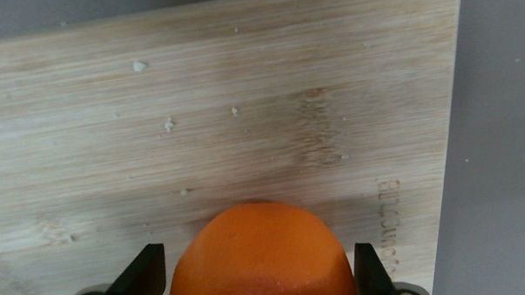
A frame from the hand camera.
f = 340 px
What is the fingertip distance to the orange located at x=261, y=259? about 5.1 cm
